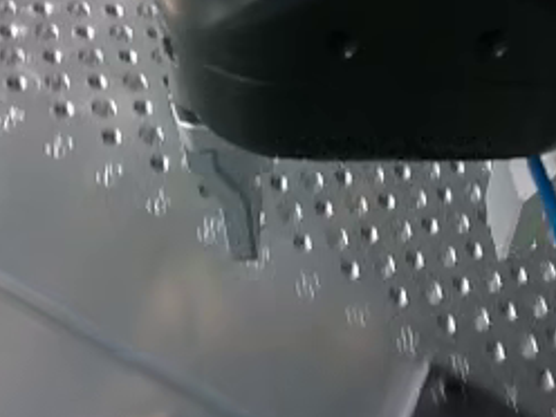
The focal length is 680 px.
Taking depth into account, pixel x=61, y=337 and pixel x=238, y=386 are 2 inches apart.
Taking depth into account, pixel x=104, y=281 and pixel x=50, y=332 are 1 inch apart.
Taking depth into account, pixel x=274, y=409 and pixel x=39, y=317 are 3 inches apart.
As far as I can tell, pixel x=238, y=386 is 8 inches from the camera.
Seen from the camera, pixel x=104, y=281 lies at a depth of 9 inches.
